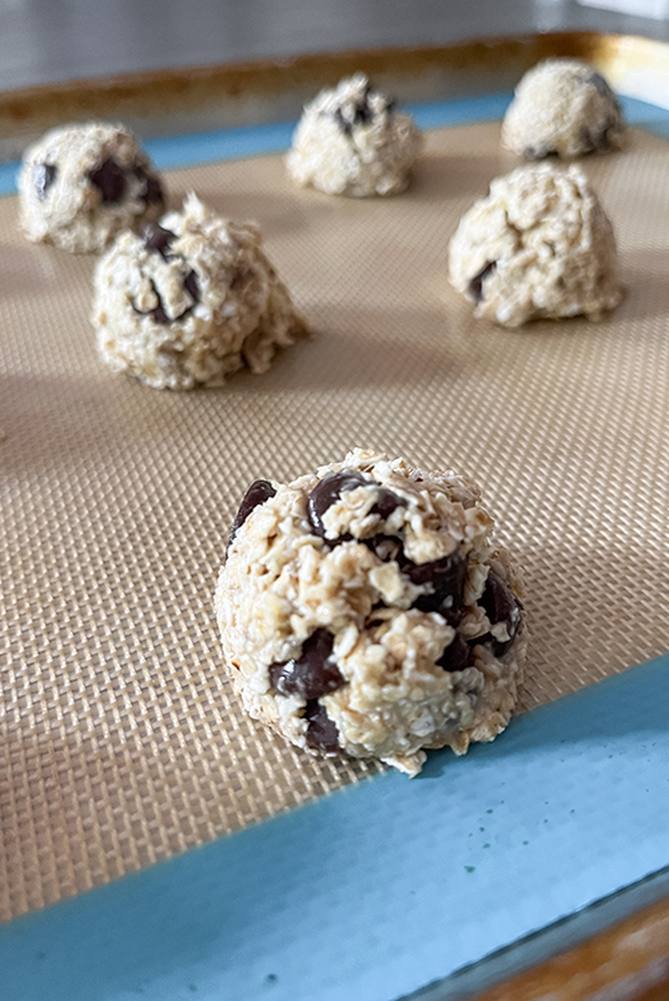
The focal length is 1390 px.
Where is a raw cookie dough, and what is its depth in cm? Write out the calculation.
Pixel: (373, 613)
Edge pixels: (245, 498), (504, 728)
Apparent size = sqrt((504 - 245)^2 + (728 - 498)^2) = 346 px
Real size: about 4.8 cm
Depth = focal length * real size / apparent size = 1390 * 4.8 / 346 = 19.3 cm
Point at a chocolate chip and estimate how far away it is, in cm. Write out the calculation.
Pixel: (500, 611)
Edge pixels: (496, 574), (502, 654)
Apparent size = sqrt((502 - 496)^2 + (654 - 574)^2) = 80 px
Real size: about 1.2 cm
Depth = focal length * real size / apparent size = 1390 * 1.2 / 80 = 20.9 cm
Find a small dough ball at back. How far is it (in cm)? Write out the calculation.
Pixel: (191, 302)
Edge pixels: (95, 302), (290, 299)
Apparent size = sqrt((290 - 95)^2 + (302 - 299)^2) = 195 px
Real size: about 3.9 cm
Depth = focal length * real size / apparent size = 1390 * 3.9 / 195 = 27.8 cm
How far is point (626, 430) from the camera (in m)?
0.27
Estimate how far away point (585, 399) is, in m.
0.28
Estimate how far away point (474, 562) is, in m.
0.20
